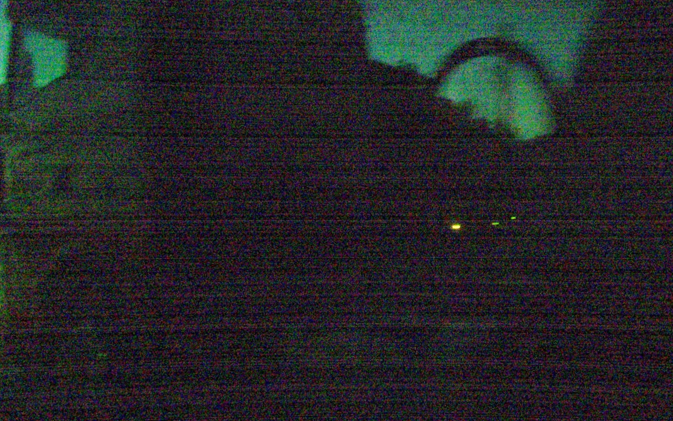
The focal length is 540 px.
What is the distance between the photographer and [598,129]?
2727 millimetres

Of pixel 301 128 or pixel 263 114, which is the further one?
pixel 301 128

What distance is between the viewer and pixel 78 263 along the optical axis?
12.7 feet

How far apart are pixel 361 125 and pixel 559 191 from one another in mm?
1577

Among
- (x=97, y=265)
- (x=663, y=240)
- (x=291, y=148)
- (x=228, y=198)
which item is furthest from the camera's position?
(x=97, y=265)

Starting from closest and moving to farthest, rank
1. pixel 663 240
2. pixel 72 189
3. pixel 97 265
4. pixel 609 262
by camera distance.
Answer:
1. pixel 663 240
2. pixel 609 262
3. pixel 97 265
4. pixel 72 189

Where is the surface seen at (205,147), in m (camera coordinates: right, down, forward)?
(-0.72, -0.34, 3.10)

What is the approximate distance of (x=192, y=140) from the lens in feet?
10.4

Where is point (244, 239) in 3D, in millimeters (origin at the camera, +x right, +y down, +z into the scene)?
(-514, 161, 3154)

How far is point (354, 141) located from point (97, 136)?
5.69ft

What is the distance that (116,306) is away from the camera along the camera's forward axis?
3.57 meters

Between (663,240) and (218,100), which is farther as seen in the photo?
(218,100)

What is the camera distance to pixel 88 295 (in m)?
3.70

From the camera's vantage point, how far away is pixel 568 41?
2567mm

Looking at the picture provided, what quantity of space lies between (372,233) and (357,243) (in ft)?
0.94

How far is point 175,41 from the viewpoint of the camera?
3.28 meters

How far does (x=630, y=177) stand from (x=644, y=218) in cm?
23

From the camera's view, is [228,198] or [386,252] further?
[386,252]

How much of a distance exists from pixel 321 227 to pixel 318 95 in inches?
33.9

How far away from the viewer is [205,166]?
3.10m

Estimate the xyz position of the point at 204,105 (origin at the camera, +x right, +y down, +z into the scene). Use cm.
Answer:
(-73, -57, 311)

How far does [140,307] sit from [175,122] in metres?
1.10

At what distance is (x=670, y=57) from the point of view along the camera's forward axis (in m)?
2.42
